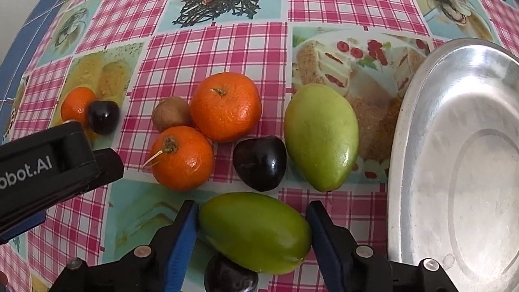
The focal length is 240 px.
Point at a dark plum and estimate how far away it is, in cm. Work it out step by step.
Position in the image: (259, 160)
Endpoints: (234, 167), (287, 161)
Size in pixels = √((287 − 234)² + (167 − 161)²) = 53 px
Actual size ≈ 2.7 cm
Distance = focal length × actual size ÷ size in pixels = 240 × 2.7 ÷ 53 = 12.2 cm
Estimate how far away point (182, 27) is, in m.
0.186
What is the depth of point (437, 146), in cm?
11.9
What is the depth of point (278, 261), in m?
0.097
